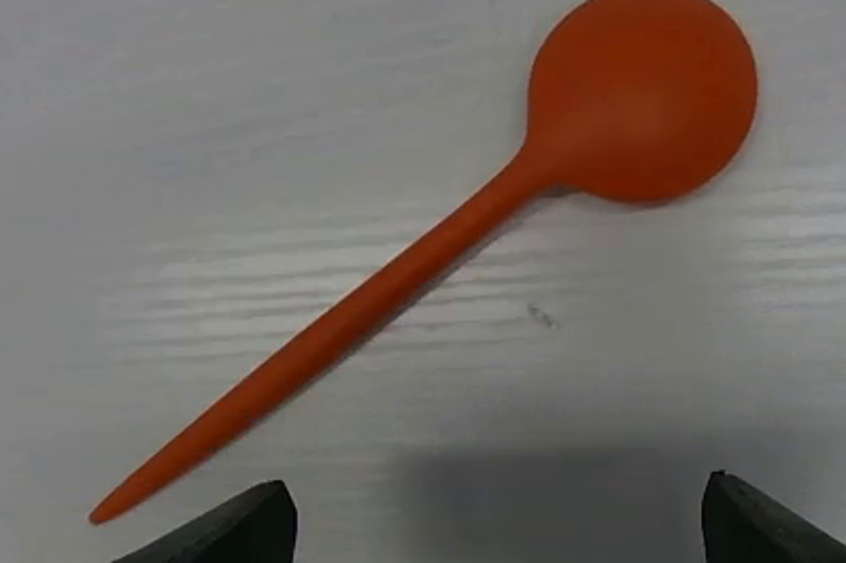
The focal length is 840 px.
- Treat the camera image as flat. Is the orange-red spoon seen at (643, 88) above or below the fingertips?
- Above
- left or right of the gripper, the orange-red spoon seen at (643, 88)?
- Right!
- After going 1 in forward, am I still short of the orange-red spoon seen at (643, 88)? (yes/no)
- yes
